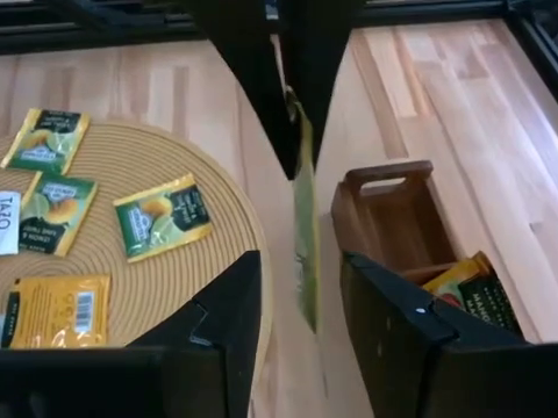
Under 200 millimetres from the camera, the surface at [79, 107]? nope
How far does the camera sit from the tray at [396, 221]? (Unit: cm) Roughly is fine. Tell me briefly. The tray at [396, 221] sits 34 centimetres from the camera.
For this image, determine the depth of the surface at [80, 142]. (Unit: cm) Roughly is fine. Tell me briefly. The surface at [80, 142] sits 38 centimetres from the camera.
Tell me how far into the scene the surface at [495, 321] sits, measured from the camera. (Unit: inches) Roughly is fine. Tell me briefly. Looking through the camera, the surface at [495, 321] is about 9 inches away.
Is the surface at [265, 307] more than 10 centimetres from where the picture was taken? yep
